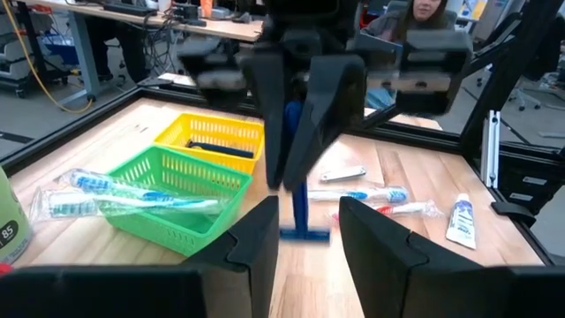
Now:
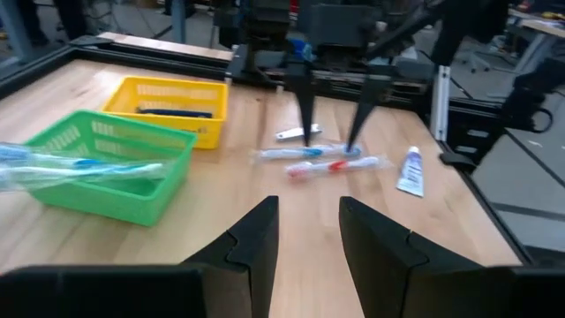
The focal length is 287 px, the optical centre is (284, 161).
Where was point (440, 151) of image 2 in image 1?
[492, 199]
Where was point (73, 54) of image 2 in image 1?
[140, 93]
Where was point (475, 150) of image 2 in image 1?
[531, 198]
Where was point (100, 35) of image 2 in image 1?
[161, 76]
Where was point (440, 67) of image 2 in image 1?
[491, 111]
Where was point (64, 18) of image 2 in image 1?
[126, 56]
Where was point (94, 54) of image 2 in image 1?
[156, 94]
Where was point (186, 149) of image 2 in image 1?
[241, 189]
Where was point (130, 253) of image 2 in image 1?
hidden
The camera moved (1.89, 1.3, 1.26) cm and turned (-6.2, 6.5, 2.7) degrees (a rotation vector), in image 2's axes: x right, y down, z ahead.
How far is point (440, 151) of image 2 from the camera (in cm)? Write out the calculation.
Same point in image 1: (492, 199)
Lens distortion: small
Without the rotation = (492, 199) rotated by (6.2, -6.5, -2.7) degrees = (446, 158)
Disparity in y = 158 − 151 = 7 px, too small to triangulate
Depth by eye ≈ 51.3 cm
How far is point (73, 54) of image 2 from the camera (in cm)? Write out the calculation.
Same point in image 1: (140, 93)
Lens distortion: small
Without the rotation = (140, 93) rotated by (6.2, -6.5, -2.7) degrees = (87, 62)
Disparity in x = 87 − 73 = 14 px
Pixels from centre = 87 − 284 = -197 px
Depth = (focal length × move right − pixels from centre × move ahead) / disparity = (287 × 1.89 − (-197) × 1.26) / 14 = (542.43 − (-248.22)) / 14 = 790.65 / 14 = 56.5 cm
